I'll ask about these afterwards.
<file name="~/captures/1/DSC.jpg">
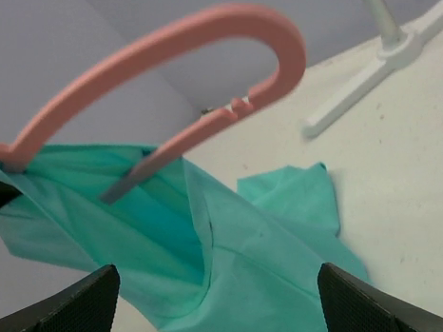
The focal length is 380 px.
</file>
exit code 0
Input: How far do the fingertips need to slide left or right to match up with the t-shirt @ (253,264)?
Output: The side-to-side move that centers the gripper on the t-shirt @ (253,264) is 1.0 inches right.
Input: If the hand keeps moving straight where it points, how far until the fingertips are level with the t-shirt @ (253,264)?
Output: In the gripper's forward direction, the gap from the tips to the t-shirt @ (253,264) measures 3.5 inches.
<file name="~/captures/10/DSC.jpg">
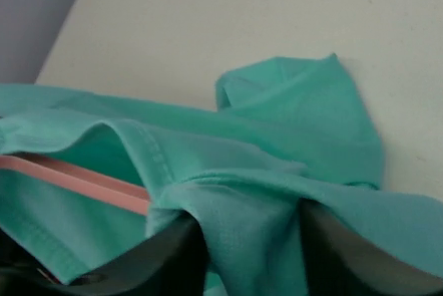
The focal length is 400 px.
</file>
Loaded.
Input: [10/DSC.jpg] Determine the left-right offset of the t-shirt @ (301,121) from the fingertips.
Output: The left/right displacement of the t-shirt @ (301,121) relative to the tool tip is 2.0 inches right.
